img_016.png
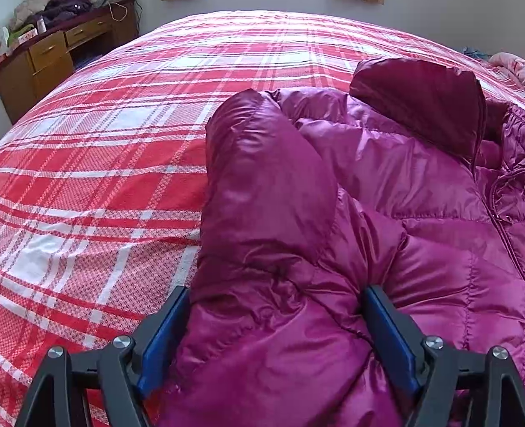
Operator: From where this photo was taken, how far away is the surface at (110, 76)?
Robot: Roughly 324 mm.
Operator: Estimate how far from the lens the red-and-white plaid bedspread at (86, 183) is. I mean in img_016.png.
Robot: It's roughly 167 mm from the lens.
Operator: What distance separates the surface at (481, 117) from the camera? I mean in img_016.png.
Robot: Roughly 121 mm from the viewpoint.
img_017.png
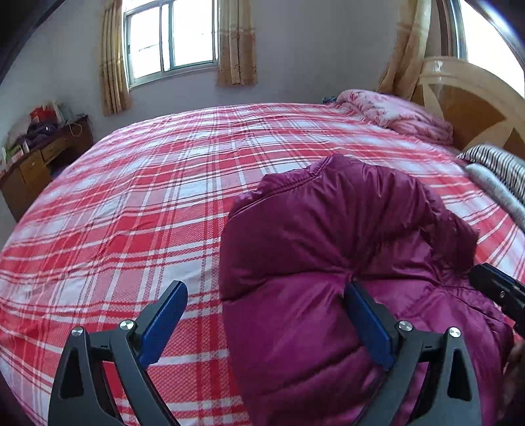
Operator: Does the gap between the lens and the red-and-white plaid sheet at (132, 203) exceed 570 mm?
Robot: No
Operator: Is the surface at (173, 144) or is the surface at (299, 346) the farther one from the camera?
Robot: That would be the surface at (173, 144).
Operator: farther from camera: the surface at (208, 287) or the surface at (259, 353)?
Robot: My answer is the surface at (208, 287).
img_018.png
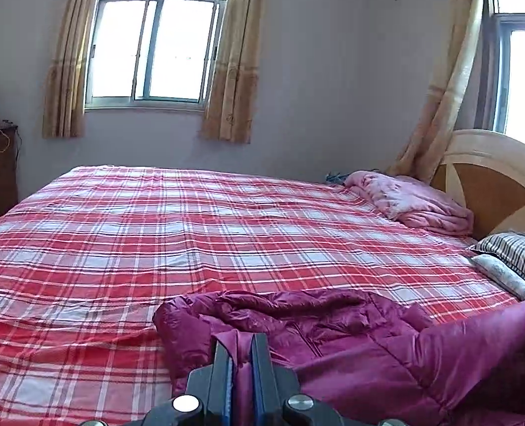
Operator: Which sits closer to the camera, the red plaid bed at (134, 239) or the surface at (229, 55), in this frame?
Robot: The red plaid bed at (134, 239), by the look of it.
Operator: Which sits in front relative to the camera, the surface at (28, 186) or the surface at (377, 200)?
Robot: The surface at (377, 200), I think.
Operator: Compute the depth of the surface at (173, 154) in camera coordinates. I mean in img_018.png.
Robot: 2186 mm, roughly.
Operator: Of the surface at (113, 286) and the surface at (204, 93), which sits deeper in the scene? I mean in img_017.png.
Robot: The surface at (204, 93) is farther.
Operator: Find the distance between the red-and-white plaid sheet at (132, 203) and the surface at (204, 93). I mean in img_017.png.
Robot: ~1766 mm
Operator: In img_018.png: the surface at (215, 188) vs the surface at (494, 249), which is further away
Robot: The surface at (215, 188).
